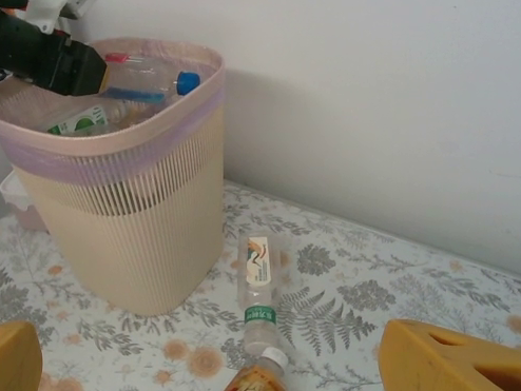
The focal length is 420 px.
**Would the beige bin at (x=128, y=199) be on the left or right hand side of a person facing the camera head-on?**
right

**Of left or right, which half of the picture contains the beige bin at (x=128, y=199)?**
left

